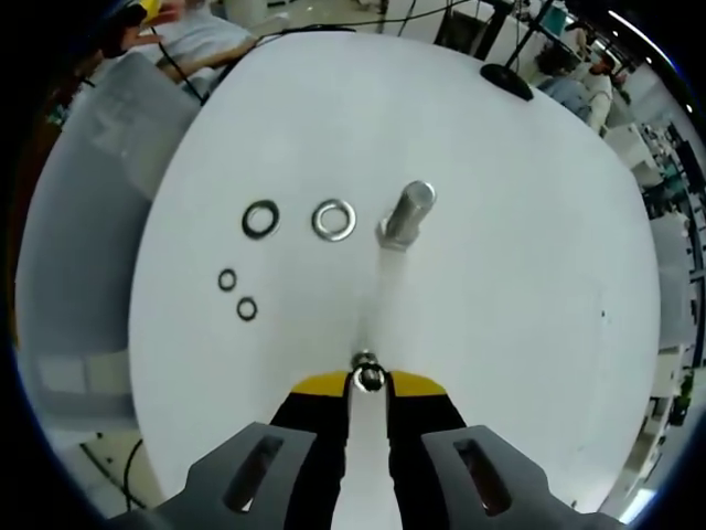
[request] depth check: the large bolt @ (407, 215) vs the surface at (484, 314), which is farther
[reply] The more distant is the surface at (484, 314).
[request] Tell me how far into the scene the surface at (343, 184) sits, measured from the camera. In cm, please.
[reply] The camera is 18.9 centimeters from the surface at (343, 184).
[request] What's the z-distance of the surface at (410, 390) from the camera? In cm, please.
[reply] Around 8.6 centimeters.
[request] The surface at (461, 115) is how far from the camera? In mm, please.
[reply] About 221 millimeters from the camera.
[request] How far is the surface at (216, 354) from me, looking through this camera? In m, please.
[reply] Close to 0.155 meters.
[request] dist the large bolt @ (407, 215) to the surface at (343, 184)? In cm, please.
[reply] Roughly 8.0 centimeters in a straight line.
